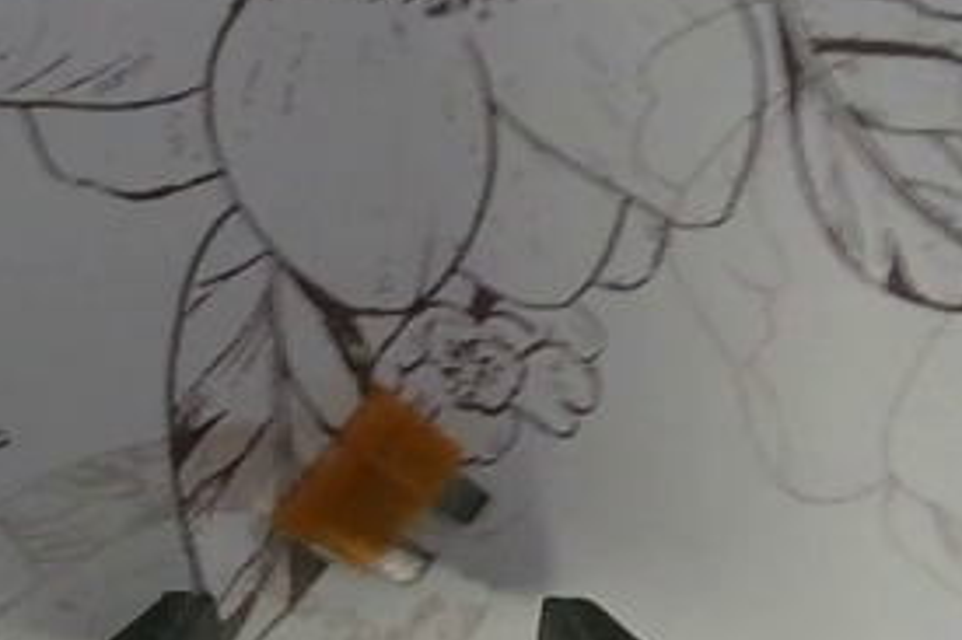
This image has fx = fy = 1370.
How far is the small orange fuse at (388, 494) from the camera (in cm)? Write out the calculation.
Physical size ≈ 1.8 cm
Edges: (336, 556), (442, 431)
Size in pixels = √((442 - 336)² + (556 - 431)²) = 164 px
Depth = focal length × physical size / size in pixels = 1370 × 1.8 / 164 = 15.0 cm
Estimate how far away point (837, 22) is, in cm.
14.1
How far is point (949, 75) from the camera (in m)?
0.15
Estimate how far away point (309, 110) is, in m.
0.14
